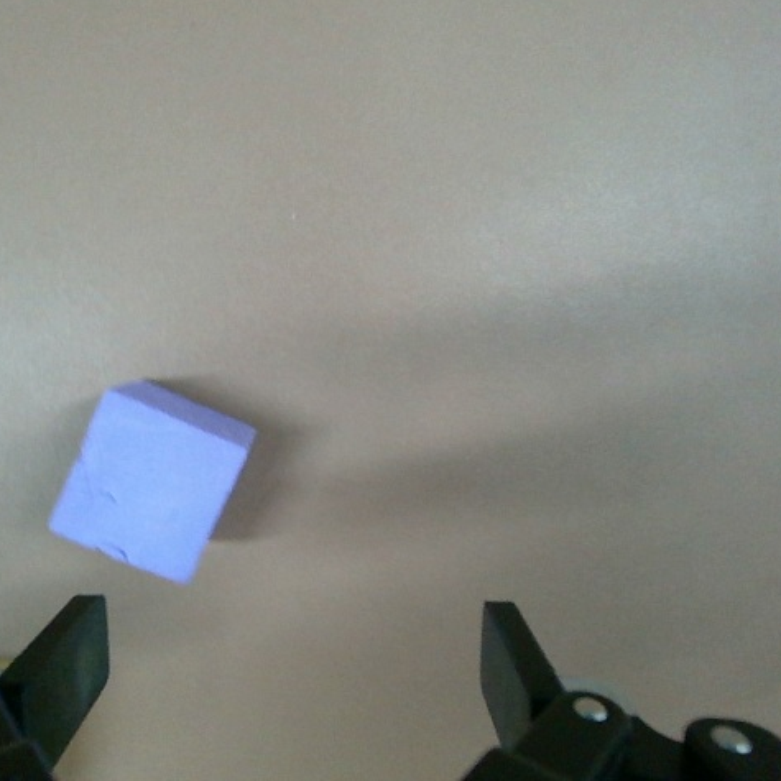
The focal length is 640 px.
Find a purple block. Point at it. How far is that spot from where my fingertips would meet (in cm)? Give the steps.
Where the fingertips would meet: at (295, 634), depth ≈ 16.4 cm
Purple block: at (152, 480), depth ≈ 24.6 cm
Ahead = object depth − fingertip depth = 24.6 − 16.4 = 8.2 cm
Right of the fingertips ≈ -6.1 cm
Down from the fingertips ≈ -2.8 cm
Distance = √(ahead² + right² + down²) = √(8.2² + (-6.1)² + (-2.8)²) = 10.6 cm
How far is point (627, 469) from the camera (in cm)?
32.1
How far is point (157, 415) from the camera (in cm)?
24.5
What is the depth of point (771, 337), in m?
0.321
